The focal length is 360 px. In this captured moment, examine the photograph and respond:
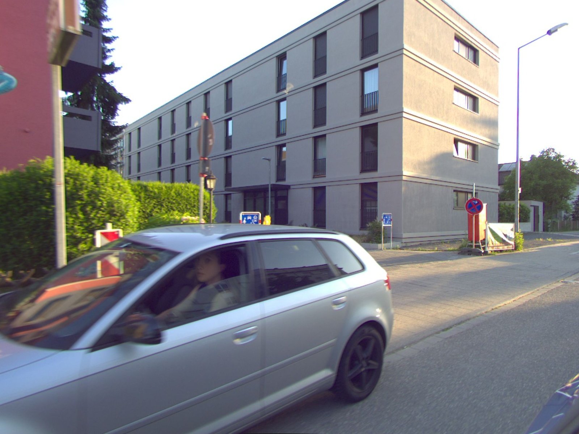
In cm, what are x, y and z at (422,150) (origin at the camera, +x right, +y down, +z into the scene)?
(661, -317, 1810)

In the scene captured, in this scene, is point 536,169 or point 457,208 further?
point 536,169

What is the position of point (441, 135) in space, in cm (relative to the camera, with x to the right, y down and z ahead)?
(808, -421, 1938)

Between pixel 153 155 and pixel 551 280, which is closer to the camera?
pixel 551 280

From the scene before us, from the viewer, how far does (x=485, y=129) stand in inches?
912

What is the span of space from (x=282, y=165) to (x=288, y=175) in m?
1.07

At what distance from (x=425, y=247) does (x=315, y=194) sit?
7.53 metres

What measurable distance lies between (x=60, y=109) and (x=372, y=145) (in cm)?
1909

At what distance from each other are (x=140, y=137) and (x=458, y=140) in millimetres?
35246

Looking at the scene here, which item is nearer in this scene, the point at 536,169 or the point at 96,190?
the point at 96,190

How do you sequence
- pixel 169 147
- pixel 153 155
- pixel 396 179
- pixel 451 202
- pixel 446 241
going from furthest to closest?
pixel 153 155 → pixel 169 147 → pixel 451 202 → pixel 446 241 → pixel 396 179

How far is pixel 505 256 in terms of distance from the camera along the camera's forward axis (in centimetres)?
1219

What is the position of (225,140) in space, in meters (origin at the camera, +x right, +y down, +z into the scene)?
(-5.18, -5.98, 28.82)

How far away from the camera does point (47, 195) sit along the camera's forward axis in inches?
218

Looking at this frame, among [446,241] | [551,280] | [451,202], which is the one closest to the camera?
[551,280]

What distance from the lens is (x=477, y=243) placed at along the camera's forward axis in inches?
555

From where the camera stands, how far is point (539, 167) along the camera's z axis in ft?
133

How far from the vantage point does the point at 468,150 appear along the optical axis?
2206 centimetres

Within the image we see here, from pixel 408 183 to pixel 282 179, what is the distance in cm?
893

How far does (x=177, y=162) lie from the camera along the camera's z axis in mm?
34931

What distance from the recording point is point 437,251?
13796 mm

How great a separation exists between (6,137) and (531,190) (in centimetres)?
4664

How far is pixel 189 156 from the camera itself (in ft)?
110
